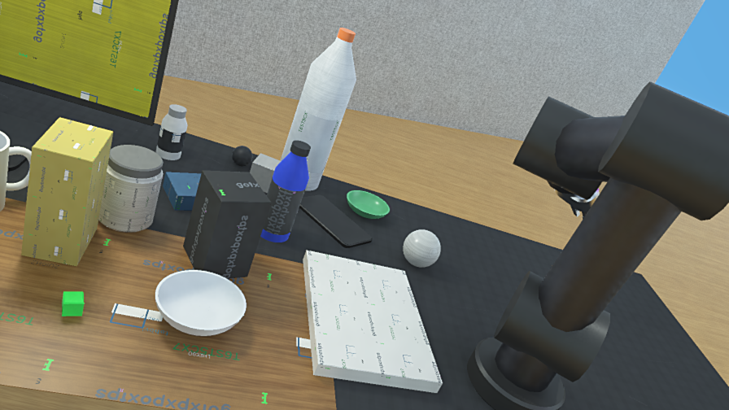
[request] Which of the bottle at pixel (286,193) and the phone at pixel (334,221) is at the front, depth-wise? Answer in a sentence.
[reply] The closer one is the bottle.
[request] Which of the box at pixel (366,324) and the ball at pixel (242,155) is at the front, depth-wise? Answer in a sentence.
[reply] The closer one is the box.
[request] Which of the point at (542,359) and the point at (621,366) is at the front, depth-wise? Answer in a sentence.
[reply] The closer one is the point at (542,359).
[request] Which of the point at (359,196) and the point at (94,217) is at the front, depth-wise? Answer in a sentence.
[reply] The closer one is the point at (94,217).
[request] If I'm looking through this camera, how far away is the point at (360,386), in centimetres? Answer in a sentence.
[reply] It's roughly 73.2 cm from the lens.
